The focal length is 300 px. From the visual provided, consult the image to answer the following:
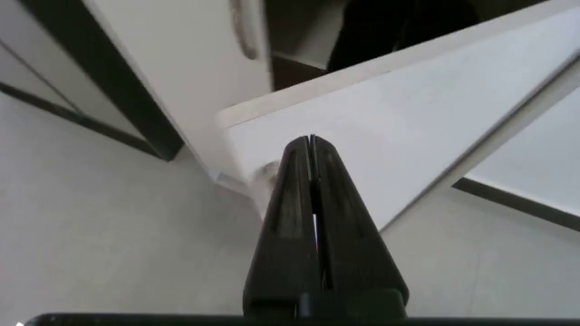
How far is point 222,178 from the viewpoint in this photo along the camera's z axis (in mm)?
1038

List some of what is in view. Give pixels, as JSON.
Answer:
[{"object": "door panel", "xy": [435, 118]}]

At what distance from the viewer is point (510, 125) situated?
0.28 m
